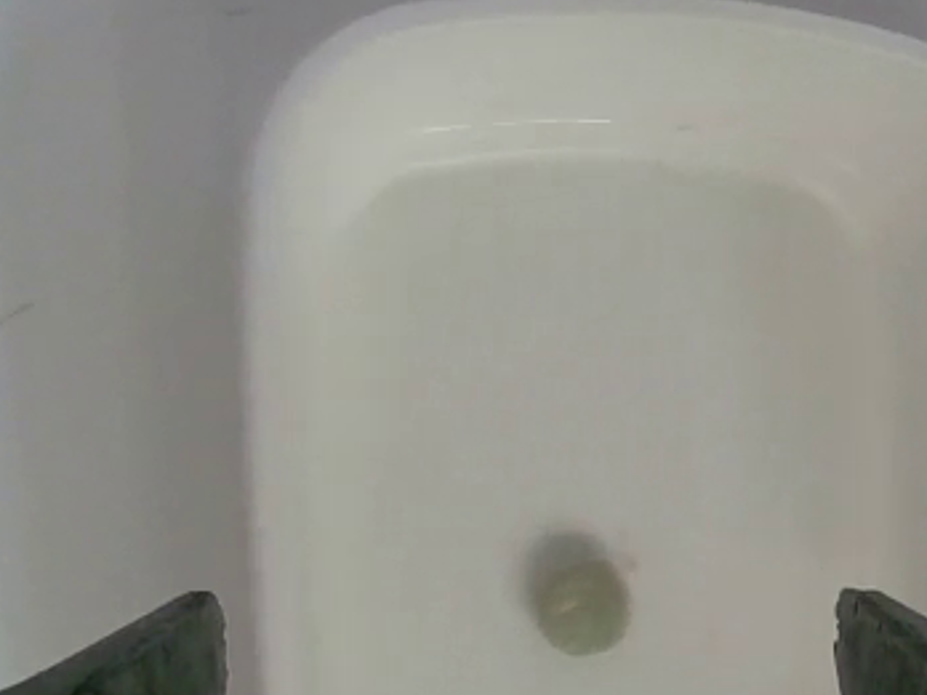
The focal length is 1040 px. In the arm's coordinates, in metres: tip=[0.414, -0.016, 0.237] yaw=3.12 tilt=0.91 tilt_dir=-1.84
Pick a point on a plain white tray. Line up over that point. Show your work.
Plain white tray: at (669, 278)
Spot straight below the gripper: (341, 538)
Offset right in the picture ≈ 0.124 m
Offset up in the picture ≈ 0.096 m
Picture right, in the arm's axes = (cos(yaw), sin(yaw)) = (cos(3.12), sin(3.12)) = (-1.000, 0.022)
Picture up, in the arm's axes = (-sin(yaw), cos(yaw)) = (-0.022, -1.000)
Move = offset right × picture right + offset up × picture up = 0.124 × (-1.000, 0.022) + 0.096 × (-0.022, -1.000) = (-0.126, -0.093) m
Goal = tip + move = (0.414, -0.016) + (-0.126, -0.093) = (0.288, -0.109) m
Distance to move = √((-0.126)² + (-0.093)²) = 0.157 m
Lined up to begin with (within 0.02 m)? 0.157 ≥ 0.02, so no
